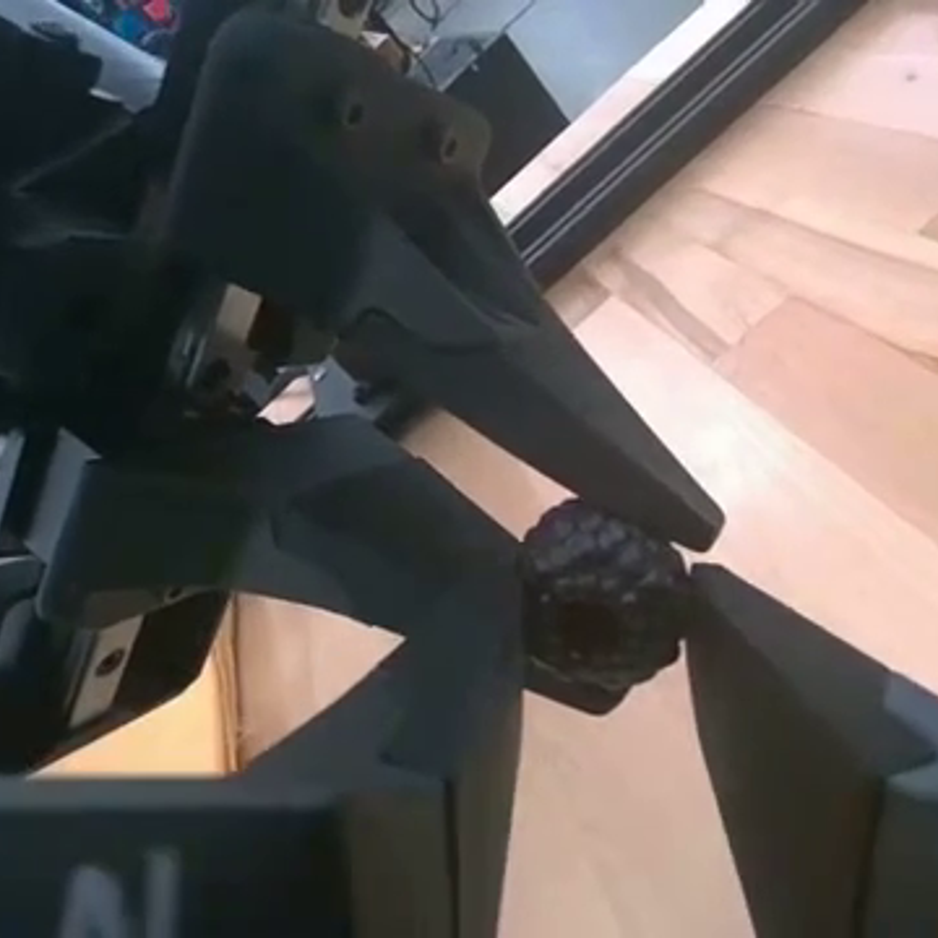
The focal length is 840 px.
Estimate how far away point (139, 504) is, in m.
0.132
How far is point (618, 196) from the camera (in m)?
0.494
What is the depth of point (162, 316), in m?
0.131
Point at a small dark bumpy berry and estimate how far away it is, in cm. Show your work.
Position in the image: (605, 582)
Edges: (604, 514), (604, 686)
Size in the image = 686 - 514 = 172 px
Real size ~ 2.2 cm
Depth = focal length * real size / size in the image = 840 * 2.2 / 172 = 10.7 cm
